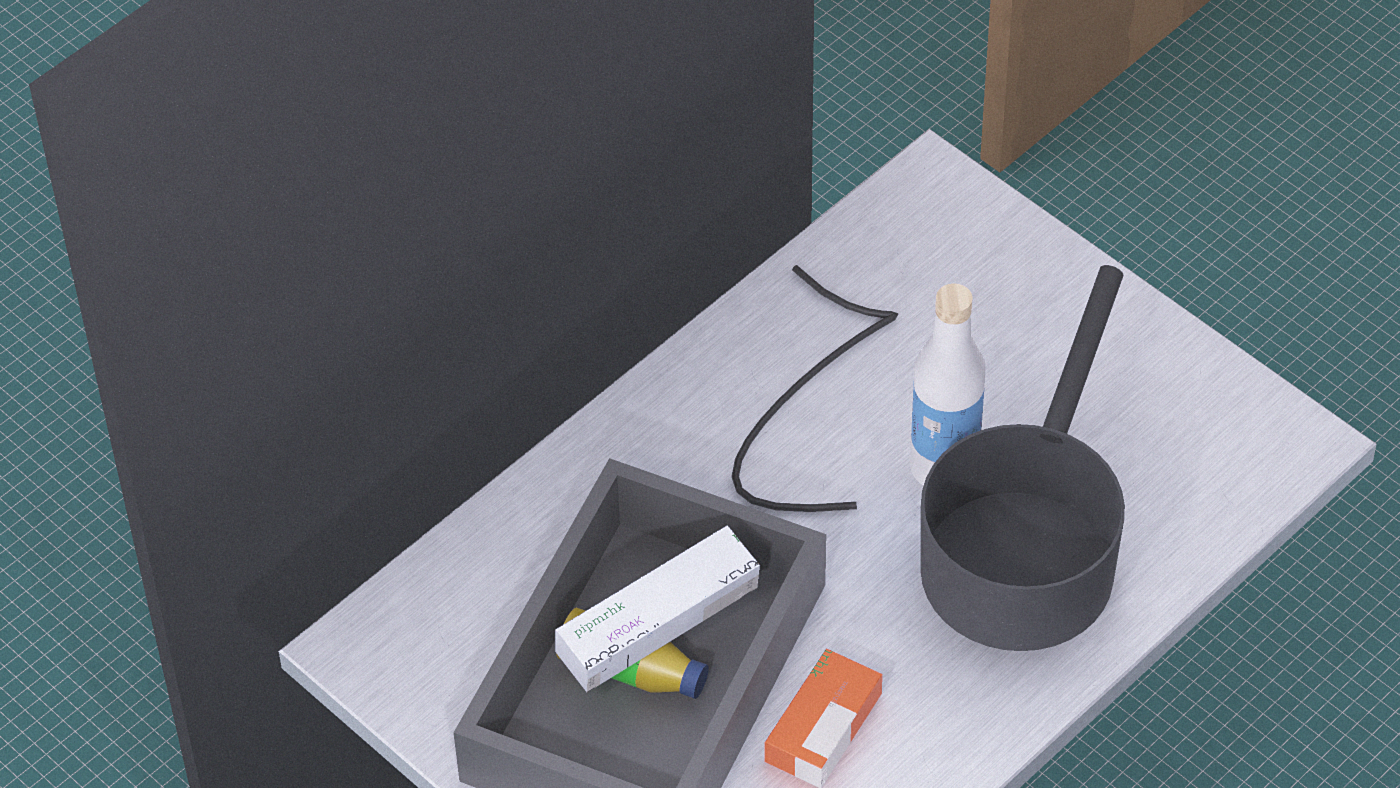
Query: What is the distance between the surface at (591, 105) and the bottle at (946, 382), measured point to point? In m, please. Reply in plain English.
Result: roughly 0.45 m
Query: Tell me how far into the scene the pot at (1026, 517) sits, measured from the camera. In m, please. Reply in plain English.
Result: It's about 3.32 m away.
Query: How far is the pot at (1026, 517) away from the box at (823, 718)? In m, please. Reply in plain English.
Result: 0.29 m or so.
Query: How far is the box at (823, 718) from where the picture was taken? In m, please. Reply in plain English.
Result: About 3.16 m.
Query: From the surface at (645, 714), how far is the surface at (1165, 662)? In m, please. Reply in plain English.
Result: About 1.08 m.
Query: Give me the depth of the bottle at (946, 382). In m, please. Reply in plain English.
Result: Its depth is about 3.22 m.
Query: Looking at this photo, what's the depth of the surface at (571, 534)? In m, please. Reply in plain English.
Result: Looks like 3.23 m.
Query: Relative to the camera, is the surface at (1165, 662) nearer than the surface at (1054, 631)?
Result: no
